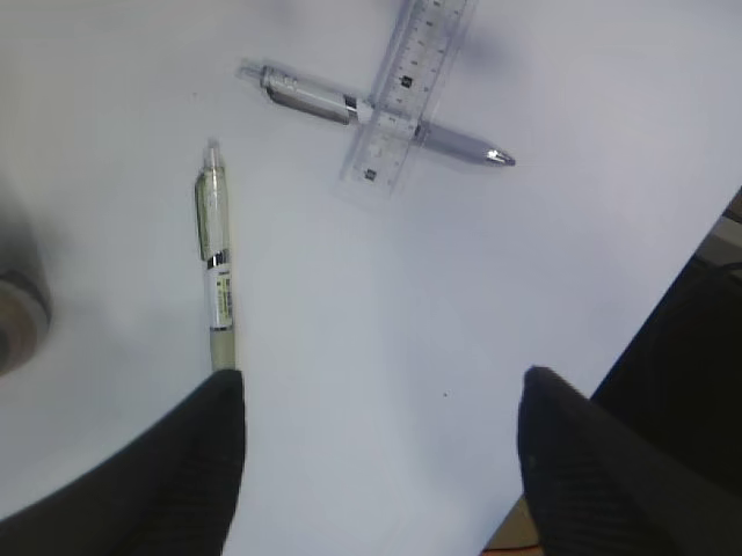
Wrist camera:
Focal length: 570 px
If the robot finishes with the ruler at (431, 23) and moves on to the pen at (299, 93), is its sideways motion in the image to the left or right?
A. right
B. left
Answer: B
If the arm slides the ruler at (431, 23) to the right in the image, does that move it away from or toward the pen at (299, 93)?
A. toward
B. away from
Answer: B
